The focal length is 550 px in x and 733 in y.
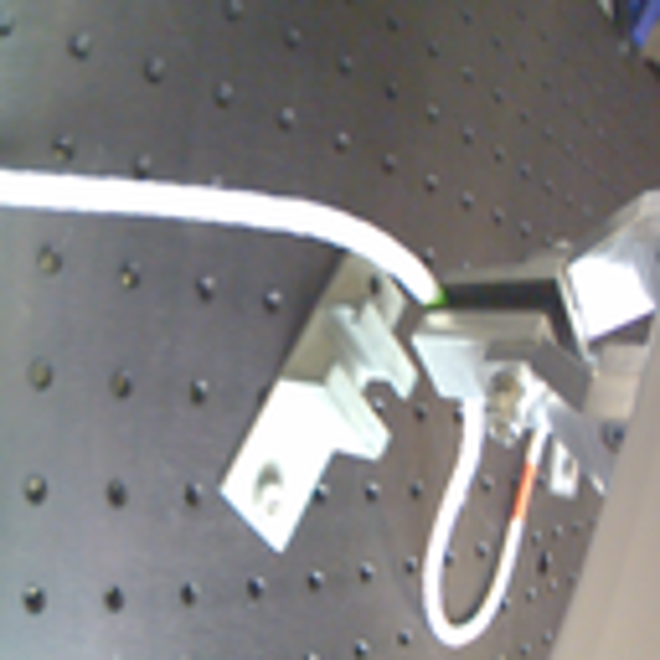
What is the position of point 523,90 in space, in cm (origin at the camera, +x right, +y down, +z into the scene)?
(10.9, -10.2, 28.2)

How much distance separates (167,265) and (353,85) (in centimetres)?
9.5

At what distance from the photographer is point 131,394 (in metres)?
0.16

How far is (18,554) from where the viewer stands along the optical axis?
0.13m

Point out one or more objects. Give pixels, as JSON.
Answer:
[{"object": "cable", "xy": [208, 208]}]

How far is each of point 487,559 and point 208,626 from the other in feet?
0.47

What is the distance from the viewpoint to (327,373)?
165 mm

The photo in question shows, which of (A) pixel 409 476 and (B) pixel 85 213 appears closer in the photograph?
(B) pixel 85 213

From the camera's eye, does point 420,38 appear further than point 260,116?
Yes

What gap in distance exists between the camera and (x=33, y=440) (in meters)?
0.14

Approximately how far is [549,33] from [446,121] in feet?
0.41

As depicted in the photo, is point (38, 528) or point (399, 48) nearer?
point (38, 528)

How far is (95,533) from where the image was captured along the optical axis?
0.15m

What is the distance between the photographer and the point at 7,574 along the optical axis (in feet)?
0.43

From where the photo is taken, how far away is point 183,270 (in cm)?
16.7

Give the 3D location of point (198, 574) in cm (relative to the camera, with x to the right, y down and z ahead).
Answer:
(-4.1, 5.8, 16.7)

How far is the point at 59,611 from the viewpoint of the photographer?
0.461ft

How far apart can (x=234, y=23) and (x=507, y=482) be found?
0.20 m
